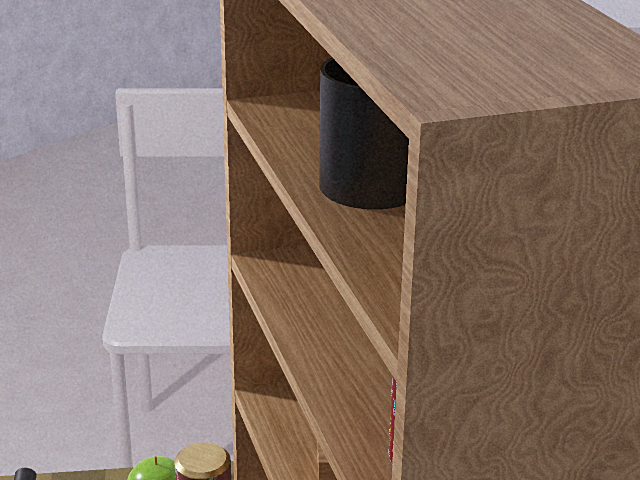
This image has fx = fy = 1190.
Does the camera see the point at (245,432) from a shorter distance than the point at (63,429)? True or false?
True.
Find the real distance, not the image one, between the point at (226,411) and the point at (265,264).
approx 1.95 metres
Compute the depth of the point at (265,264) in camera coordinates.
That's 1.08 metres.
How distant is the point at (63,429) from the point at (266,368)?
Roughly 1.87 metres in a straight line.
